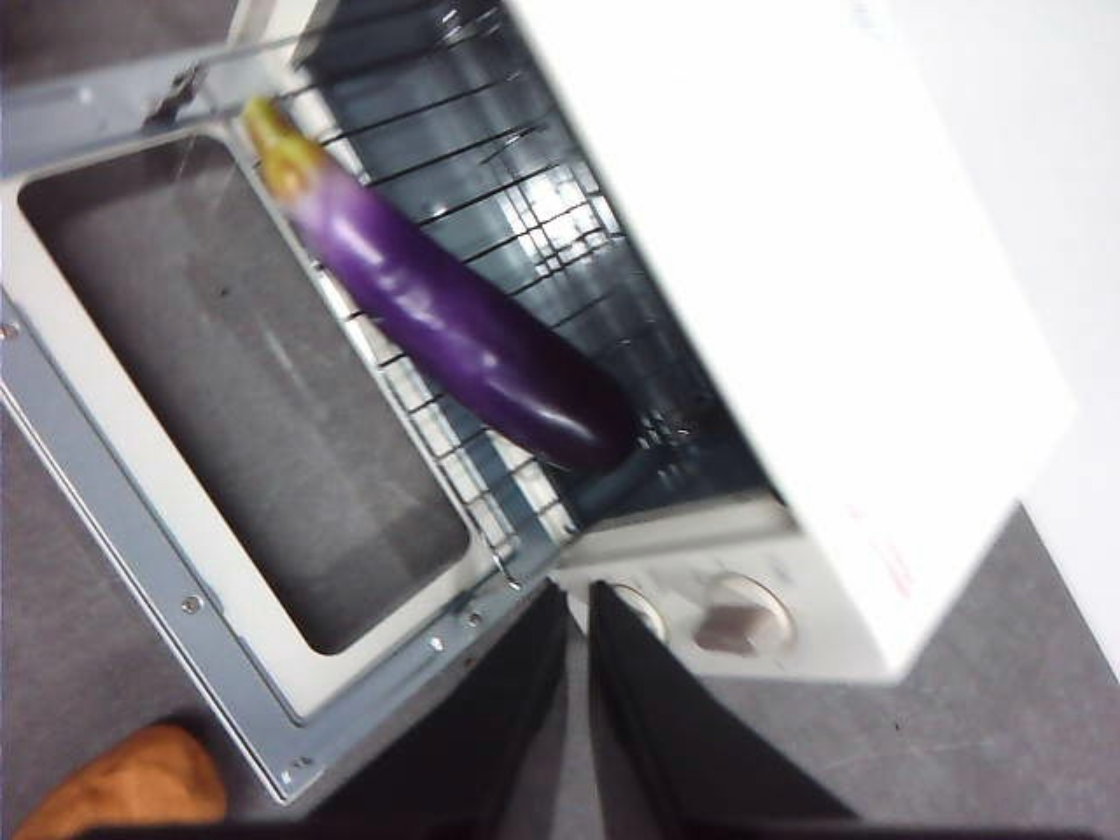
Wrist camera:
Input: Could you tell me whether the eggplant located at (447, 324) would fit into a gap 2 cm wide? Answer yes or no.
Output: No.
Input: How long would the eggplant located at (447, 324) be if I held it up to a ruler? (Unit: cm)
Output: 18.2 cm.
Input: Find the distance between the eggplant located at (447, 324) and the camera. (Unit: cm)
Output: 30.3 cm.
